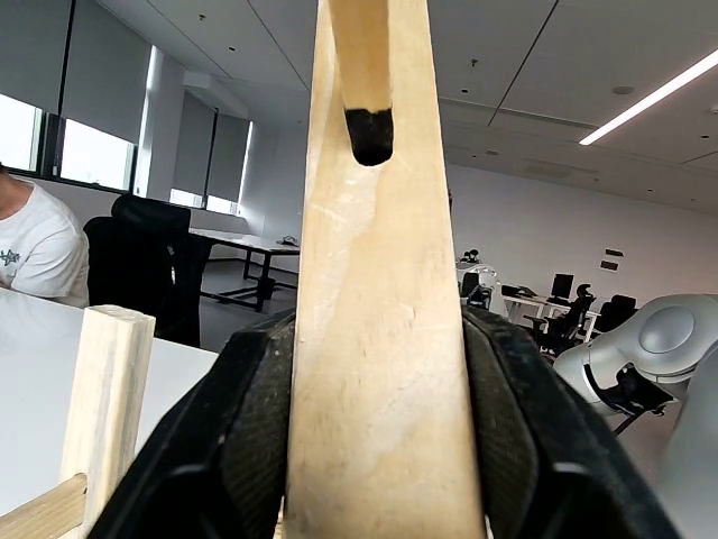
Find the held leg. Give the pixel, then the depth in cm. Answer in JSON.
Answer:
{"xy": [376, 337], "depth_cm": 7.5}

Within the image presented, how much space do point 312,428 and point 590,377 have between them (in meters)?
0.343

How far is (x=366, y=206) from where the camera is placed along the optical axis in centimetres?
8.5

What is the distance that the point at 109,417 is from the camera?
192mm

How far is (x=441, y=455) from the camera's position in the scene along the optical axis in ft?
0.219

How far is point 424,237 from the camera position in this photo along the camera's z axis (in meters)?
0.082

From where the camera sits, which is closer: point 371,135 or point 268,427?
point 268,427

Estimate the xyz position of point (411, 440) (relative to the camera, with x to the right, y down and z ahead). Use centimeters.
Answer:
(0.8, 3.0, 6.8)

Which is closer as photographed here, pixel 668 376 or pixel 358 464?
pixel 358 464

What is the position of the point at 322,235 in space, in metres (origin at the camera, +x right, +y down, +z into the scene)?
(-0.012, -0.014, 0.083)

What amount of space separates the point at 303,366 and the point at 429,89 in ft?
0.274

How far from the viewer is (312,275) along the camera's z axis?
8.0 centimetres

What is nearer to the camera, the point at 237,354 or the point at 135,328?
the point at 237,354

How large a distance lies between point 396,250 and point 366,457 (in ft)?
0.148

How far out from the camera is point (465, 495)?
6.5 cm

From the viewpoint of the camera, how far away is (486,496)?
0.064 metres

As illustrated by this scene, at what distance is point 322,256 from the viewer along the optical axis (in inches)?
3.20

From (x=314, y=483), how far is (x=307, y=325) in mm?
31
